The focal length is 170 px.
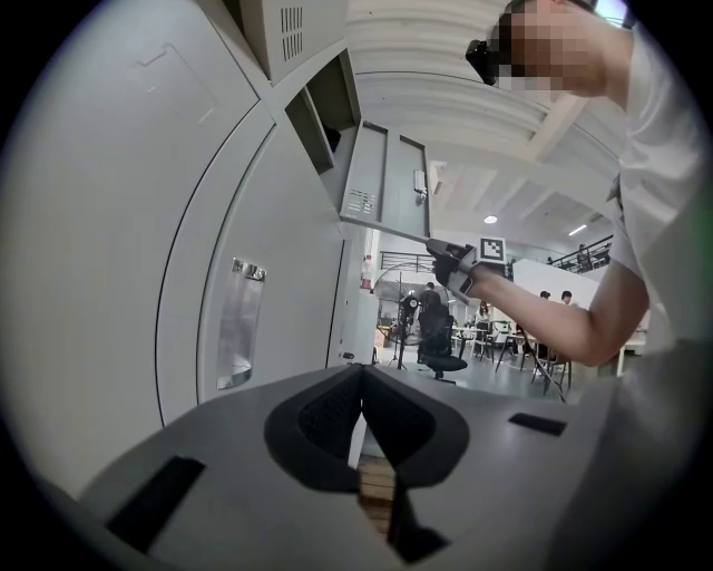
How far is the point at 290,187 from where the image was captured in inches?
6.93

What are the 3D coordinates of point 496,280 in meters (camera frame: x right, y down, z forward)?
(0.294, -0.008, 0.303)

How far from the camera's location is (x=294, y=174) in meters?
0.179

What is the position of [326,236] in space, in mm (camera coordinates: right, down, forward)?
(-60, -88, 304)

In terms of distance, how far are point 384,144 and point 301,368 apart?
2.171 feet

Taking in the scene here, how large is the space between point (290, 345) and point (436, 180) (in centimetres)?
491.8

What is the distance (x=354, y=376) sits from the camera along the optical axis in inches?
3.81

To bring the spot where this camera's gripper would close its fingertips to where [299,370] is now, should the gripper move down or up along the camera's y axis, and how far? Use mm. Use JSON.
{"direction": "down", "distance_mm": 80}

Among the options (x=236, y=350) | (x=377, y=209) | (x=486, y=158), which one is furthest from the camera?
(x=486, y=158)

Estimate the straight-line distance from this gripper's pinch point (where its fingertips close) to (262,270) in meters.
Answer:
0.130

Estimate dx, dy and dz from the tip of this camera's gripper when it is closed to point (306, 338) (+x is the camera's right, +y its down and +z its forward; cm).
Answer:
(-9.2, 3.4, 14.6)

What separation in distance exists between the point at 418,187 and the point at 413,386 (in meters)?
0.543

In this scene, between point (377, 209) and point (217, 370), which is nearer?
point (217, 370)

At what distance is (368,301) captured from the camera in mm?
874

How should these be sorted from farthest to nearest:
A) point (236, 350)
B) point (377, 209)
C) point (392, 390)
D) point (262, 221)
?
point (377, 209)
point (262, 221)
point (236, 350)
point (392, 390)

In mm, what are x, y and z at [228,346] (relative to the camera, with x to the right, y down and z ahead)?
(-108, 51, 114)

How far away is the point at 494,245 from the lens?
1.028 feet

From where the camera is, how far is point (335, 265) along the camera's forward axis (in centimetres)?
36.9

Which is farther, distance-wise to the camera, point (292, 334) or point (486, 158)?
point (486, 158)

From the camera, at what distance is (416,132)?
1.152 m

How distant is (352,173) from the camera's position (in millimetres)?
417

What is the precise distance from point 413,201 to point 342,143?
0.294 m

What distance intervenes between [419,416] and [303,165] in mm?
273

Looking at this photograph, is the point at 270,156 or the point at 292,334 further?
the point at 292,334

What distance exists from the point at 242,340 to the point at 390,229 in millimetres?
391

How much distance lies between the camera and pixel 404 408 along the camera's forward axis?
0.221ft

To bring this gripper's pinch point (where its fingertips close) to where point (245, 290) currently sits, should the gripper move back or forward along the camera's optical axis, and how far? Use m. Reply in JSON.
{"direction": "forward", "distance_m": 0.022}
